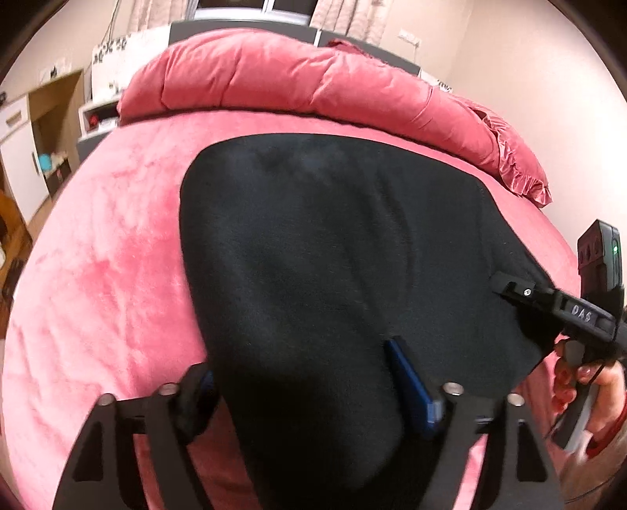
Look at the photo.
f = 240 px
The spot at pixel (124, 221) — depth? Roughly is fine. -> About 173 mm from the camera.
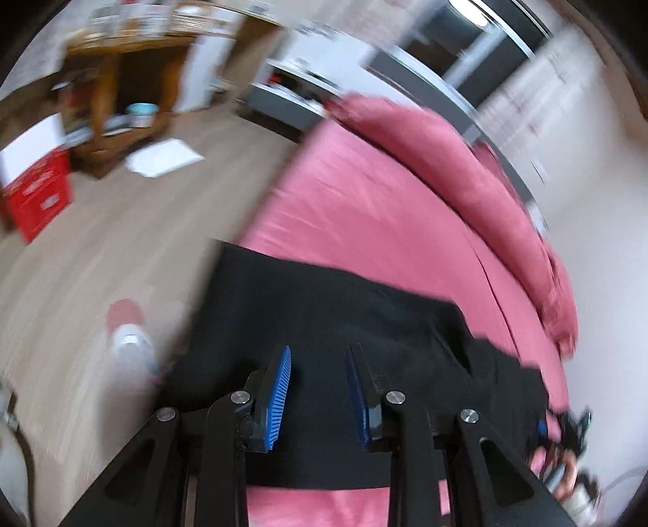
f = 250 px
The spot at pixel (384, 82) — depth? Roughly is fine. -> About 1246 mm from the camera.
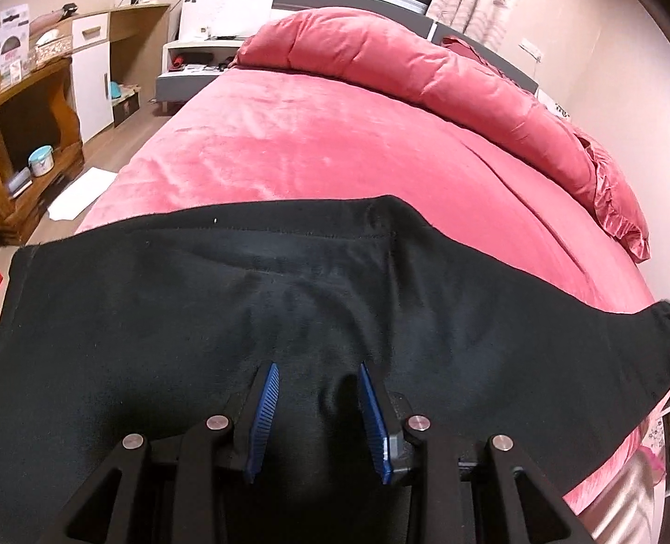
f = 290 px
The spot at pixel (524, 223) — depth? Roughly is fine. -> About 333 mm from the camera.
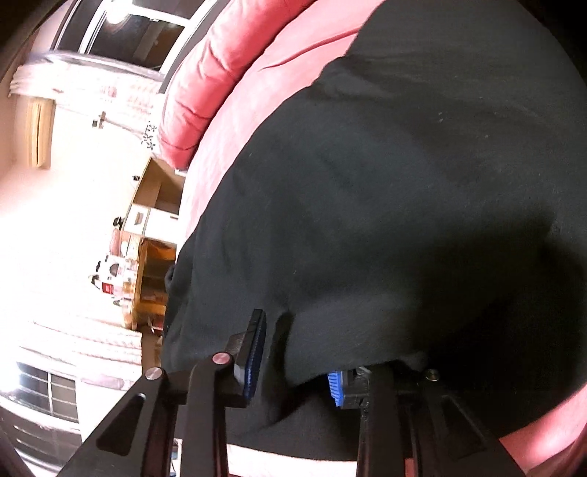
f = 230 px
The spot at pixel (256, 352) — depth? Roughly is fine. -> About 87 mm from the camera.
